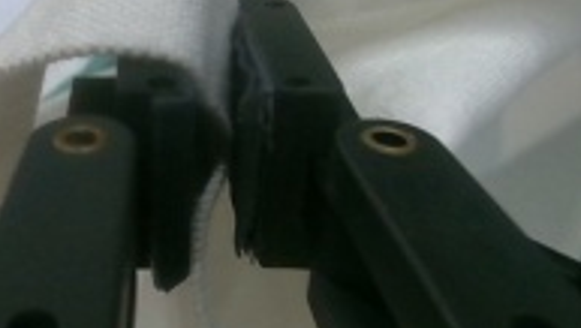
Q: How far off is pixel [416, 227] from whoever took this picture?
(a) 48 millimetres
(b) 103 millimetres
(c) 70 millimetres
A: c
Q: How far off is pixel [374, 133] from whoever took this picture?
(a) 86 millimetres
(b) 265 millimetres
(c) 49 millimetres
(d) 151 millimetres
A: a
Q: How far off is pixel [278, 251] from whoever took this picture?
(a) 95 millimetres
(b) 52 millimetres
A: a
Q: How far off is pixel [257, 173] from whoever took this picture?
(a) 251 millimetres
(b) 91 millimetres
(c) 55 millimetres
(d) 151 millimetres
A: b
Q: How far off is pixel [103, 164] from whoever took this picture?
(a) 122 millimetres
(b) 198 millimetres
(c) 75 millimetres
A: c
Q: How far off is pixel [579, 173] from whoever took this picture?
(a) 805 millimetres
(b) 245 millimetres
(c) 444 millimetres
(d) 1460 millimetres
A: b
